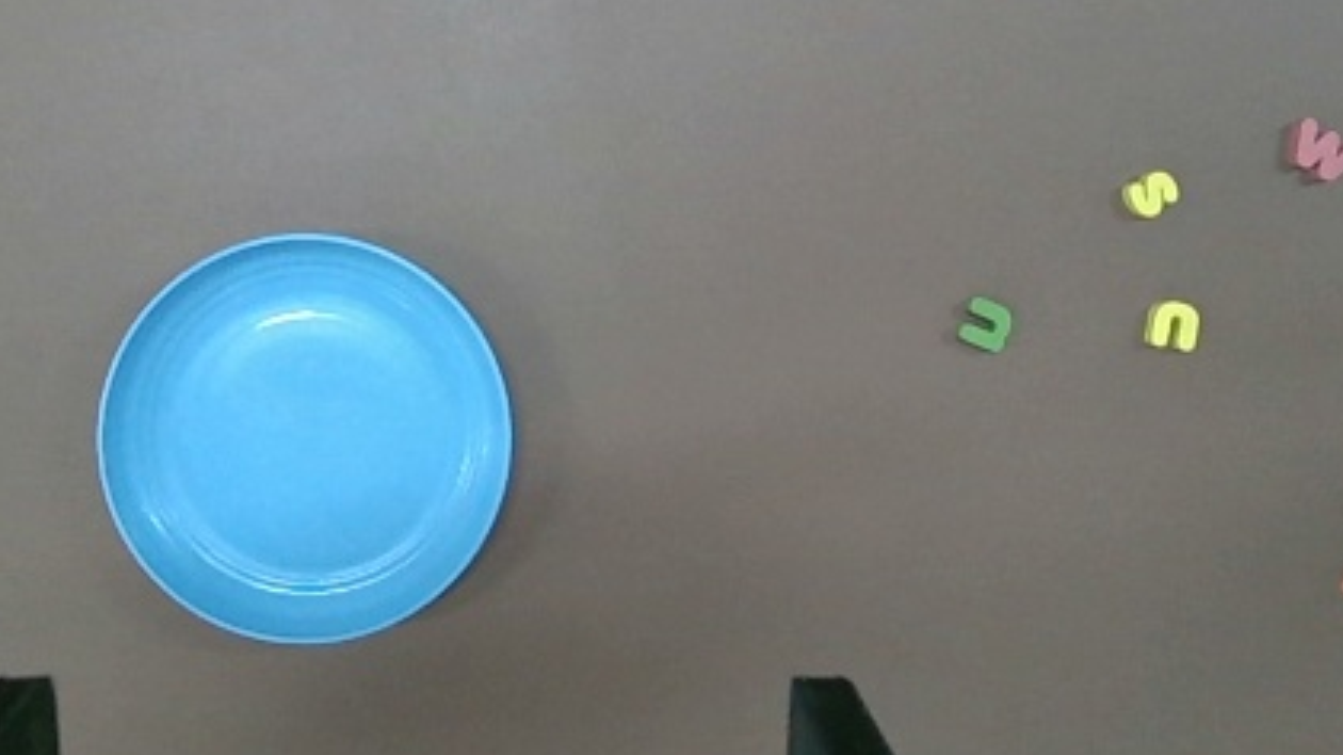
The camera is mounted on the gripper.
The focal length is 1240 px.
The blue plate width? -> Roughly 0.199 m.
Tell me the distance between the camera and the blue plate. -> About 0.610 m.
